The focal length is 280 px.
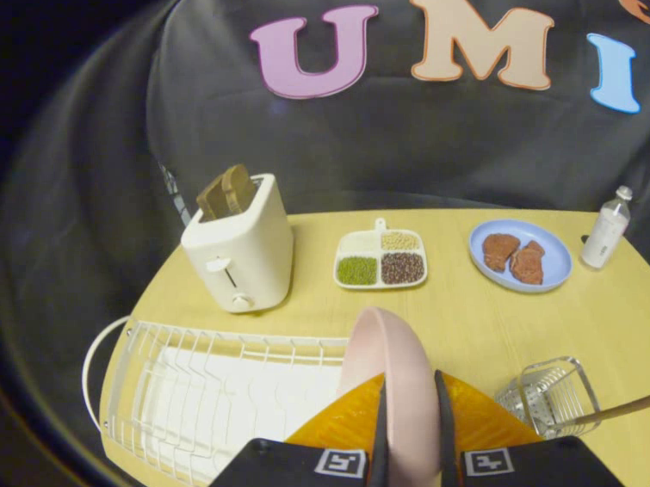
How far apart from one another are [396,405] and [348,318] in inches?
12.68

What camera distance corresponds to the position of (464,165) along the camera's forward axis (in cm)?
62.1

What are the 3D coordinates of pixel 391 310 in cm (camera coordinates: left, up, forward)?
(-9.5, -11.3, 39.7)

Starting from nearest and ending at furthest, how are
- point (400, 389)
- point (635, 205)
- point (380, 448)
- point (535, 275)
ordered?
point (380, 448) → point (400, 389) → point (535, 275) → point (635, 205)

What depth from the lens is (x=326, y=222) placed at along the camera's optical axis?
62.0 centimetres

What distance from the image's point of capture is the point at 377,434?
0.076 m

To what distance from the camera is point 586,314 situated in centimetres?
28.3

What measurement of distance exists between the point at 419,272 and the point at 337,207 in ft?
1.386

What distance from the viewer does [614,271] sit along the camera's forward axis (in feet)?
1.059

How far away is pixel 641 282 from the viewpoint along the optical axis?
0.276 meters

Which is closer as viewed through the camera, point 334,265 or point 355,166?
point 334,265

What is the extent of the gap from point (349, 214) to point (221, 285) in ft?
1.109

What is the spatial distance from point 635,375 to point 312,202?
864 millimetres

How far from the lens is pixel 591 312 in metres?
0.281

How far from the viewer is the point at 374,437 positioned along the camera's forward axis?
2.95 inches

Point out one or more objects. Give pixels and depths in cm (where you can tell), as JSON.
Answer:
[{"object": "blue plate", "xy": [556, 267], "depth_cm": 36.5}, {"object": "cream toaster", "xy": [238, 249], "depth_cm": 36.9}, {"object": "white wire dish rack", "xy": [204, 387]}, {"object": "wooden-handled spoon", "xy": [622, 408]}, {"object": "small bottle", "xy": [604, 228], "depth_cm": 30.1}, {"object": "small wire basket", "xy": [549, 396]}]

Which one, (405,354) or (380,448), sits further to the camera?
(405,354)

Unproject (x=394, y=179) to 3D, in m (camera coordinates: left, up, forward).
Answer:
(-0.172, 0.194, 0.702)
